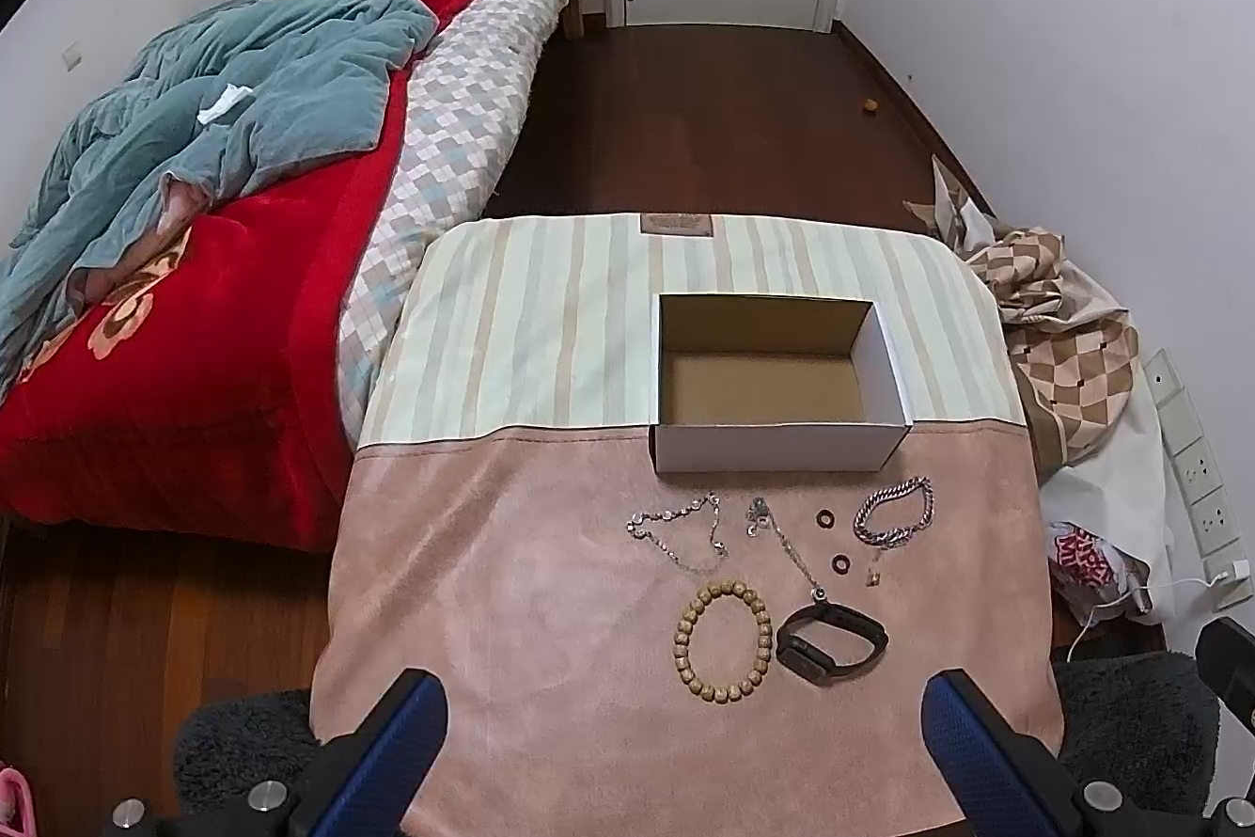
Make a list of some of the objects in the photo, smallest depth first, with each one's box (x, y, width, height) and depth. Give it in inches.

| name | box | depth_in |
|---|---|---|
| black fitness band | [775, 601, 113, 84] | 15.1 |
| white cardboard box | [652, 293, 258, 180] | 18.6 |
| brown checkered cloth | [904, 159, 234, 321] | 30.9 |

